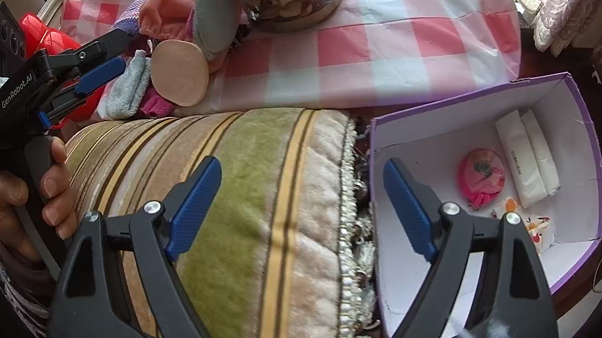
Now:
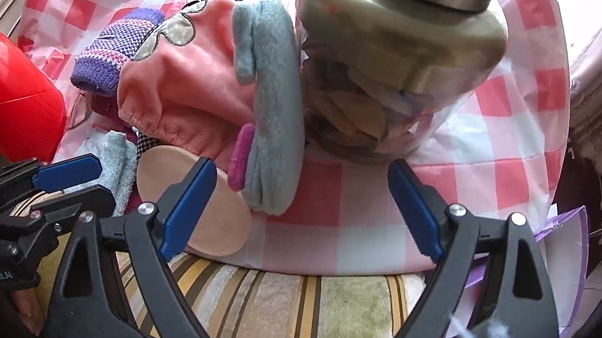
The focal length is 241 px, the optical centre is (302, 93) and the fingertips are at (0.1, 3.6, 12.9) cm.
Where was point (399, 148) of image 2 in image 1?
[300, 10]
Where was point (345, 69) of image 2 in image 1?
out of view
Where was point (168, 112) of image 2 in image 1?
[165, 23]
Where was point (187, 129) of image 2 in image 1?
[175, 28]
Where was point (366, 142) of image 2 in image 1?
[274, 12]
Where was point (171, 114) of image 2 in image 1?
[167, 23]
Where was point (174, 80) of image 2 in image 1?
[167, 4]
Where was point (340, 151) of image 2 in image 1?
[268, 26]
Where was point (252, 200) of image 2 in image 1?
[200, 46]
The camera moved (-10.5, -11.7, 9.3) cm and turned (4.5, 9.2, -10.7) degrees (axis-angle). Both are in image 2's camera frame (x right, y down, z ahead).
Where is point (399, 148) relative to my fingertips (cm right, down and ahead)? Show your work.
Match in image 1: (300, 10)
Lens distortion: small
Without the rotation = (300, 10) rotated by (-4.5, -9.2, 10.7) degrees = (275, 27)
Parallax in x = 275 - 399 = -124 px
Pixels from centre = 275 - 302 = -27 px
Depth = (focal length × move right - pixels from centre × move ahead) / parallax = (241 × (-10.5) - (-27) × 9.3) / (-124) = (-2530.5 - (-251.1)) / (-124) = -2279.4 / (-124) = 18.4 cm
Right of the camera ≈ 7.9 cm
Down from the camera ≈ 4.6 cm
Offset = (right, down, depth) - fingertips = (7.9, 4.6, 18.4) - (0.1, 3.6, 12.9) = (7.8, 1.0, 5.5) cm
Between the fingers? no
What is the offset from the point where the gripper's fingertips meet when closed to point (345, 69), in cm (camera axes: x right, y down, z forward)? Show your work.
Match in image 1: out of view, so can't triangulate
Depth by eye ≈ 14.3 cm
Right of the camera = (x - centre x) × depth / focal length = (345 - 302) × 14.3 / 241 = 2.6 cm
Down from the camera = (y - centre y) × depth / focal length = (69 - 93) × 14.3 / 241 = -1.4 cm
Offset = (right, down, depth) - fingertips = (2.6, -1.4, 14.3) - (0.1, 3.6, 12.9) = (2.5, -5.0, 1.4) cm
Between the fingers? no
